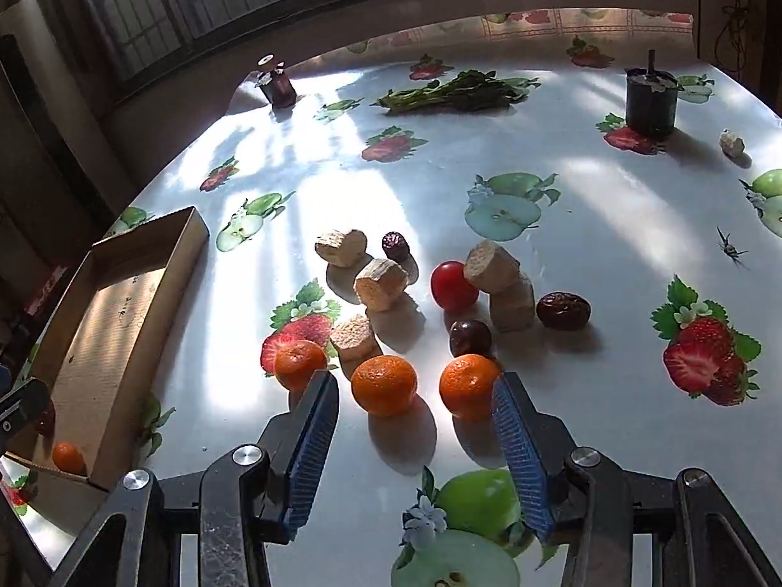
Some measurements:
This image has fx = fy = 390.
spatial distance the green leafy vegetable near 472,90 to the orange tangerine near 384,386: 0.38 m
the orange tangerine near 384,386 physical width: 0.03 m
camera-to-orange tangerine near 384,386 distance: 0.19 m
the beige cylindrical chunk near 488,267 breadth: 0.03 m
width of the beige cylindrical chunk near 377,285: 0.03 m
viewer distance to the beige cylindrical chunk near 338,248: 0.28 m
